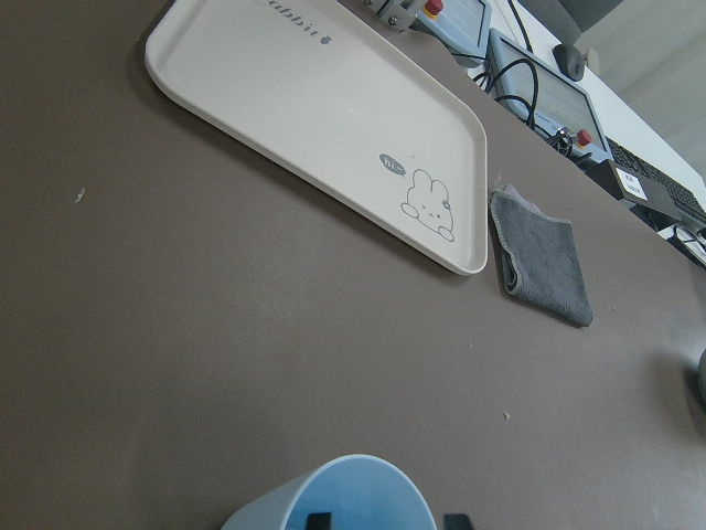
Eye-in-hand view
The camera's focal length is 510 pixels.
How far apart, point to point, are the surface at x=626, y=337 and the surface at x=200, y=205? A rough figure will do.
The distance is about 481 millimeters.
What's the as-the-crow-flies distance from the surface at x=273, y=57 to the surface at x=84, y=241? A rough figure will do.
About 224 millimeters, straight-line.
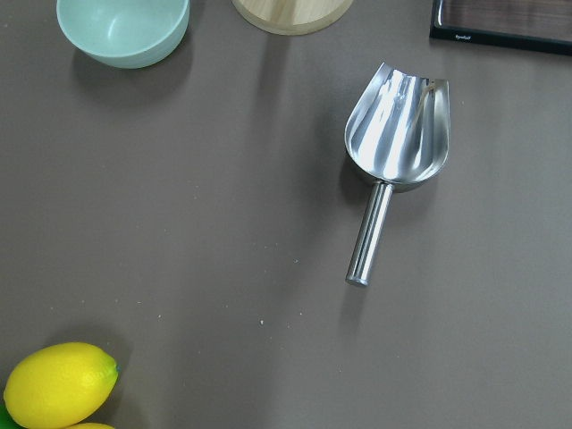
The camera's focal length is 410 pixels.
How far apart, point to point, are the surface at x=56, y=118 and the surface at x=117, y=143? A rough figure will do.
The distance is about 76 millimeters.
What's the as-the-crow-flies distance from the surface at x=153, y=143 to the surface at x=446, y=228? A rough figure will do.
About 311 millimeters, straight-line.
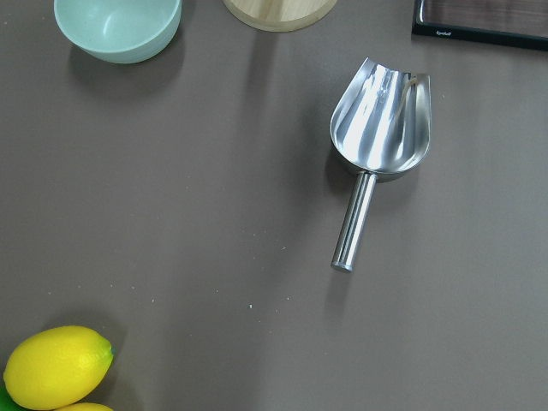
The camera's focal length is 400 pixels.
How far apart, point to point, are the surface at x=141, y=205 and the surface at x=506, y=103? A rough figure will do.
The distance is about 406 millimeters.
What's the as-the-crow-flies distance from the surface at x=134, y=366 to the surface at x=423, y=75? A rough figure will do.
About 411 millimeters, straight-line.
